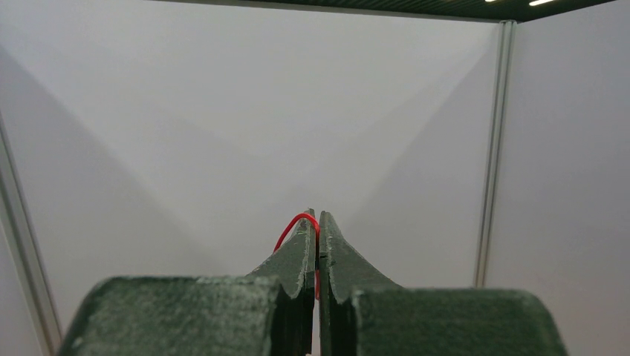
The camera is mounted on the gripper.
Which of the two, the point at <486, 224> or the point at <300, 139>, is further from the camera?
point at <486, 224>
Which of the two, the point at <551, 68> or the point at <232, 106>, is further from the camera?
point at <551, 68>
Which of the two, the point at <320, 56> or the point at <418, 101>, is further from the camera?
point at <418, 101>
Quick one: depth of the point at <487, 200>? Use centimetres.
104.4
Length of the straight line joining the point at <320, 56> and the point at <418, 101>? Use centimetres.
30.2
